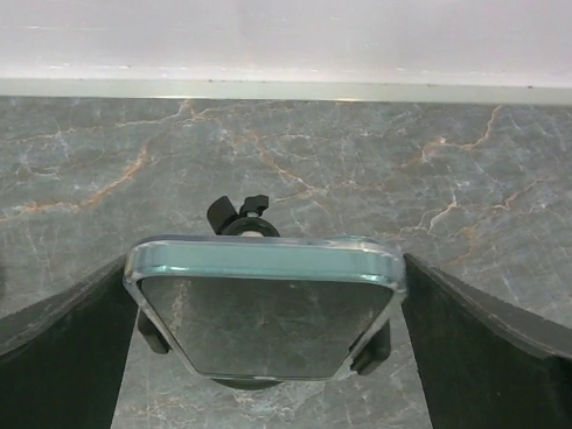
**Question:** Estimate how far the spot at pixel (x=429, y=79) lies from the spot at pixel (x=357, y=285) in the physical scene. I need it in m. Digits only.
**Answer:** 0.399

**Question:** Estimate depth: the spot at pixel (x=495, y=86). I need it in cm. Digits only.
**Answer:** 46.1

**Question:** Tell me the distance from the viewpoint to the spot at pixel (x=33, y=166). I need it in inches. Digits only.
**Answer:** 15.6

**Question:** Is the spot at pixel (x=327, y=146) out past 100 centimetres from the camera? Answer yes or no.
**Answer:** No

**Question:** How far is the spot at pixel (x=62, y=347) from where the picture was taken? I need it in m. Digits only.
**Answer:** 0.094

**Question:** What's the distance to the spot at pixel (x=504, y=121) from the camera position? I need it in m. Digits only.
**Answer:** 0.445

